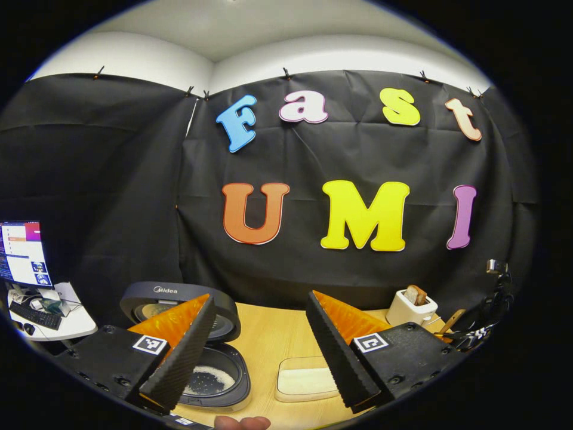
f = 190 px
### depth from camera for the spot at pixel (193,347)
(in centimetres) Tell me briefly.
The camera is 7.3 cm from the spot at pixel (193,347).

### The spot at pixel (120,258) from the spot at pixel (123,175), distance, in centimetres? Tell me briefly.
My estimate is 45.9 cm.

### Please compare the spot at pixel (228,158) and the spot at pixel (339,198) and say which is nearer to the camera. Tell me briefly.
Closer: the spot at pixel (339,198)

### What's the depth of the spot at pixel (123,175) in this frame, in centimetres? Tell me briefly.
Around 63.2 cm.

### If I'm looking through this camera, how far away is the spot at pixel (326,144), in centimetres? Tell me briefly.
Approximately 67.7 cm.

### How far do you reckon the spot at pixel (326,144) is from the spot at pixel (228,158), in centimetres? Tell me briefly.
They're about 48.8 cm apart.

